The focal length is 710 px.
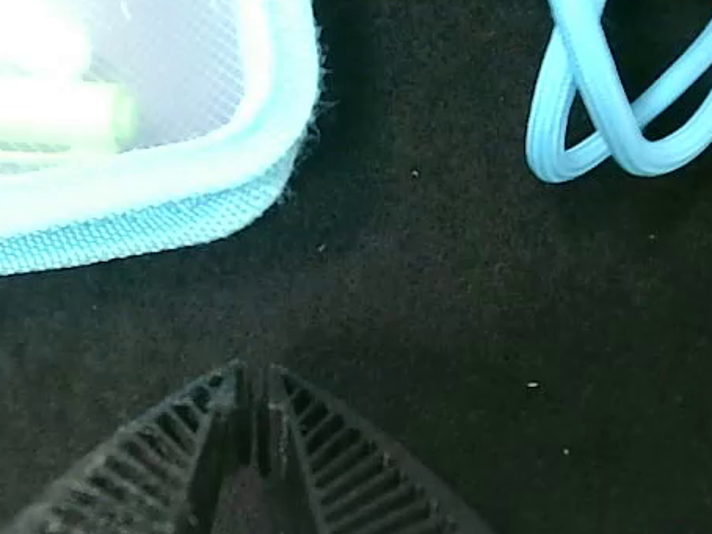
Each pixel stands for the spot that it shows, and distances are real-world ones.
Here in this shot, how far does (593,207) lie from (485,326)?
3.2cm

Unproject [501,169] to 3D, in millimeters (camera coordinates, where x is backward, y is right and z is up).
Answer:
(-145, 29, 19)

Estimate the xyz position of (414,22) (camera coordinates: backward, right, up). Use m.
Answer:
(-0.147, 0.012, 0.049)

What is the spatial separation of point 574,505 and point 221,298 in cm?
8.0

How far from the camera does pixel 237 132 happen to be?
120mm

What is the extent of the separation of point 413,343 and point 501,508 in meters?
0.036

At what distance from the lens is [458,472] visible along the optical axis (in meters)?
0.141

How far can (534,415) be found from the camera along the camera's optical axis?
0.467 ft

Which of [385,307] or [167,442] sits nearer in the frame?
[167,442]

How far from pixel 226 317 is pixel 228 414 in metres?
0.032

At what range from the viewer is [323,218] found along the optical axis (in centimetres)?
14.4

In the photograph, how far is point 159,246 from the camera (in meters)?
0.139

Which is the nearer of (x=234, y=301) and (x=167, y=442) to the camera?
(x=167, y=442)

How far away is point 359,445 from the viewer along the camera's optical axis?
0.105 metres

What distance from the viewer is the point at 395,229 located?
0.471ft

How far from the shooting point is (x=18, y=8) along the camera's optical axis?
0.470ft

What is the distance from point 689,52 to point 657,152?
1.07 inches

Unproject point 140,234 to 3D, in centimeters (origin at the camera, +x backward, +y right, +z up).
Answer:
(-13.5, -4.2, 0.6)

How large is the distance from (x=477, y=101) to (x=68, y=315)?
9.3cm

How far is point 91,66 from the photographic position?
0.143 m

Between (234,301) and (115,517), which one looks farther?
(234,301)
